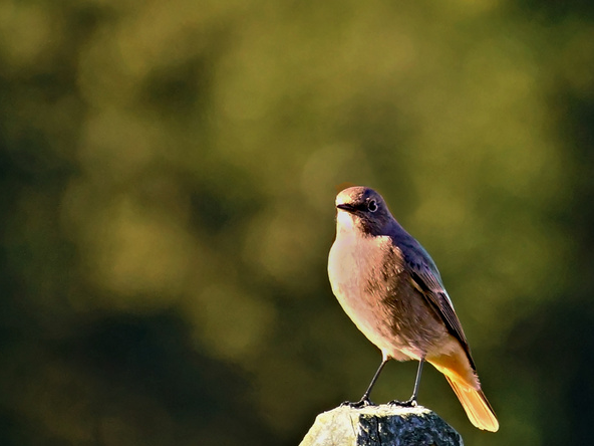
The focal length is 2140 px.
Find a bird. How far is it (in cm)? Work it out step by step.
Pixel: (401, 299)
Edges: (338, 193), (479, 428)
Span in the image = sqrt((479 - 338)^2 + (428 - 193)^2) = 274 px
Actual span: about 13.0 cm
Depth = focal length * actual span / span in the image = 2140 * 13.0 / 274 = 101.5 cm
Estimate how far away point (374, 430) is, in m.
0.586
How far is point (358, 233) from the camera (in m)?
1.038
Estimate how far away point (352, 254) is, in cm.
102.1
